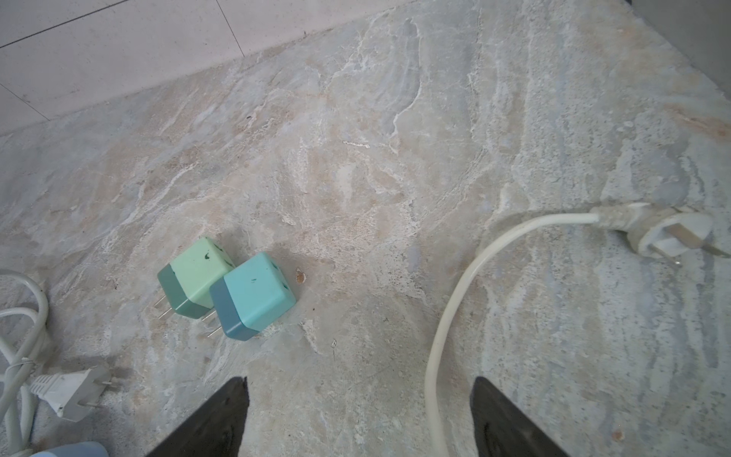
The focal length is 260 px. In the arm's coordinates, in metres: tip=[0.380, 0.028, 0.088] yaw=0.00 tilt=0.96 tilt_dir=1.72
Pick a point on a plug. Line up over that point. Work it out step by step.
Plug: pixel (69, 391)
Spot straight below the gripper: (374, 391)
Gap right in the image ≈ -0.209 m
Gap up in the image ≈ 0.001 m
Image right, in the arm's axes = (cos(yaw), sin(yaw)) = (cos(0.00), sin(0.00)) = (1.000, 0.000)
Image up, in the arm's axes = (-sin(yaw), cos(yaw)) = (0.000, 1.000)
Move = gap right × image right + gap up × image up = -0.209 × (1.000, 0.000) + 0.001 × (0.000, 1.000) = (-0.209, 0.001) m
Goal = tip + move = (0.380, 0.028) + (-0.209, 0.001) = (0.171, 0.029) m
Length of the move = √((-0.209)² + 0.001²) = 0.209 m
Lined up before moving (within 0.02 m)? 0.209 ≥ 0.02, so no
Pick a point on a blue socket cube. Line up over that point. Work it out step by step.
Blue socket cube: pixel (252, 296)
Spot straight below the gripper: (374, 391)
Gap right in the image ≈ -0.076 m
Gap up in the image ≈ 0.053 m
Image right, in the arm's axes = (cos(yaw), sin(yaw)) = (cos(0.00), sin(0.00)) = (1.000, 0.000)
Image up, in the arm's axes = (-sin(yaw), cos(yaw)) = (0.000, 1.000)
Move = gap right × image right + gap up × image up = -0.076 × (1.000, 0.000) + 0.053 × (0.000, 1.000) = (-0.076, 0.053) m
Goal = tip + move = (0.380, 0.028) + (-0.076, 0.053) = (0.304, 0.081) m
Length of the move = √((-0.076)² + 0.053²) = 0.093 m
Lined up before moving (within 0.02 m)? 0.093 ≥ 0.02, so no
